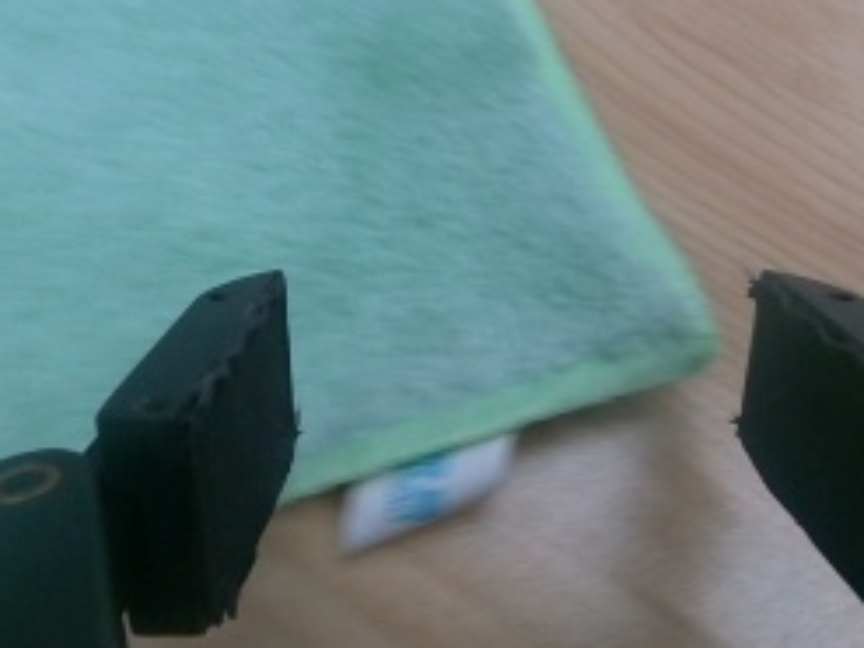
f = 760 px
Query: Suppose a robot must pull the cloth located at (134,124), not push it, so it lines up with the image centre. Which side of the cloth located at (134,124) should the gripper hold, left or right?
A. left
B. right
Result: B
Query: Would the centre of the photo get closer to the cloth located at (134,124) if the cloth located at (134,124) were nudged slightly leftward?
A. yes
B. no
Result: B
